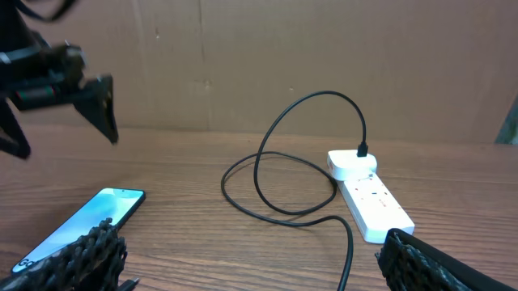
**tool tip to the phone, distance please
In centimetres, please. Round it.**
about 36 cm

